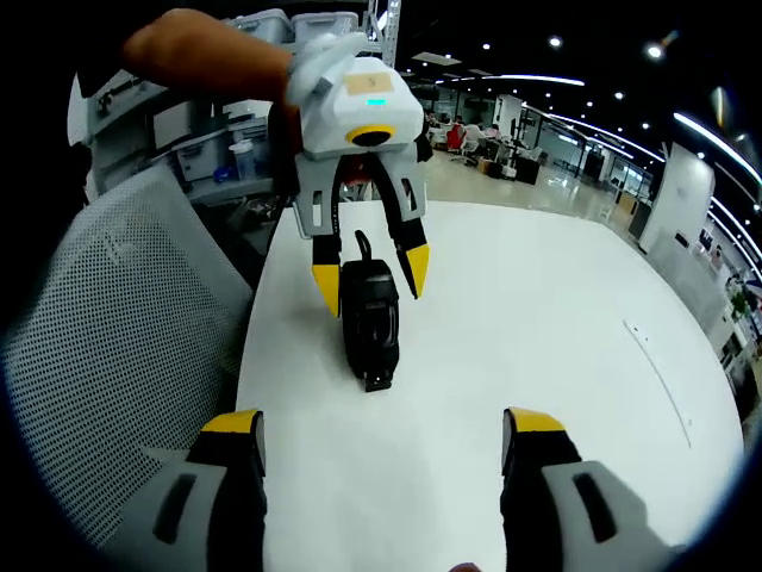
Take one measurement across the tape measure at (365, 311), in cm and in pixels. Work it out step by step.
Actual size ≈ 4.9 cm
Edges: (339, 311), (398, 311)
Size in the image = 398 - 339 = 59 px
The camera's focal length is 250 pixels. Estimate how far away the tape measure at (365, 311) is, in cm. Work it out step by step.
Depth = focal length × actual size / size in the image = 250 × 4.9 / 59 = 20.8 cm
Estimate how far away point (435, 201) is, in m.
0.57
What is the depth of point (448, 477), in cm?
15.5
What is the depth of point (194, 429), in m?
0.15
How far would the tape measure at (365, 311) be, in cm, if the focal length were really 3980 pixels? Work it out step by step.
Depth = focal length × actual size / size in the image = 3980 × 4.9 / 59 = 330.5 cm
